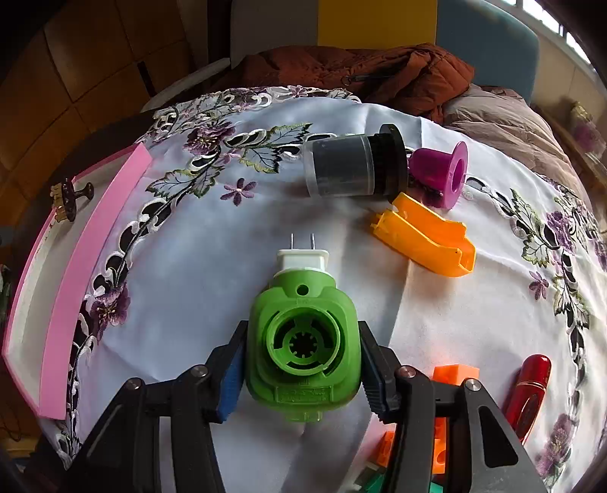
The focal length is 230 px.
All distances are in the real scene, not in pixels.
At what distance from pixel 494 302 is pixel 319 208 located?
146 mm

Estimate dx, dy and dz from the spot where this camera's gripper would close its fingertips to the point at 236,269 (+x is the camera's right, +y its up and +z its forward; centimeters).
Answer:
(-4.2, 3.4, 1.3)

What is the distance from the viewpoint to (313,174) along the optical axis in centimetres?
14.0

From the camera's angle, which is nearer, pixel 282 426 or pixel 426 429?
pixel 426 429

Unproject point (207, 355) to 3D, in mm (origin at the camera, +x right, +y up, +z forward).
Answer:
(-53, -51, 117)

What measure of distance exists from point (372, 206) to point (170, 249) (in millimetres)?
151

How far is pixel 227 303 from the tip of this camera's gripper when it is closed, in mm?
47

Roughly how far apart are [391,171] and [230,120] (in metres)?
0.23

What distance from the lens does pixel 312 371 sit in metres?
0.08

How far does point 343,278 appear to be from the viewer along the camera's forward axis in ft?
0.45

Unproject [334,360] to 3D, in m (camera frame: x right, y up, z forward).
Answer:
(0.012, -0.036, 0.084)

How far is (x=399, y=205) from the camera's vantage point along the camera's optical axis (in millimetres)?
133

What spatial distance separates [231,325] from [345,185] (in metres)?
0.11

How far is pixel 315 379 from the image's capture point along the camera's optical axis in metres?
0.08

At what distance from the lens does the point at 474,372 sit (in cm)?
8.7

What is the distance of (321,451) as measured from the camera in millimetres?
91

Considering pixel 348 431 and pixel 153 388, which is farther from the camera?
pixel 348 431

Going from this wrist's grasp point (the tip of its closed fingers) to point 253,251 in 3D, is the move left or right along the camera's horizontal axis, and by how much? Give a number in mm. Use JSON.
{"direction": "left", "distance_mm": 32}

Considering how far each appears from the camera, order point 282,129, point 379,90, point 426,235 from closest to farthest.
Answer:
point 426,235, point 282,129, point 379,90

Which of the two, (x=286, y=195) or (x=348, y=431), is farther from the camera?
(x=286, y=195)

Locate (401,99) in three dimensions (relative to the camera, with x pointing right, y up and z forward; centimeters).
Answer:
(20.2, 33.6, 35.4)

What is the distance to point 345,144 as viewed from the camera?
13.2 cm

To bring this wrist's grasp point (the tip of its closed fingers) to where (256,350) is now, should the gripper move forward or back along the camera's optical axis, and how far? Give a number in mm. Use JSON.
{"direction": "back", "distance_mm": 44}

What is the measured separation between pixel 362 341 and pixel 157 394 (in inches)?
3.34

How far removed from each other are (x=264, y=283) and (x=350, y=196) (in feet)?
0.29

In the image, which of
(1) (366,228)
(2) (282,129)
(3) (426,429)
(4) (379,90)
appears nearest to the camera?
(3) (426,429)

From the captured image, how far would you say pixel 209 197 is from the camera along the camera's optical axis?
0.17 meters
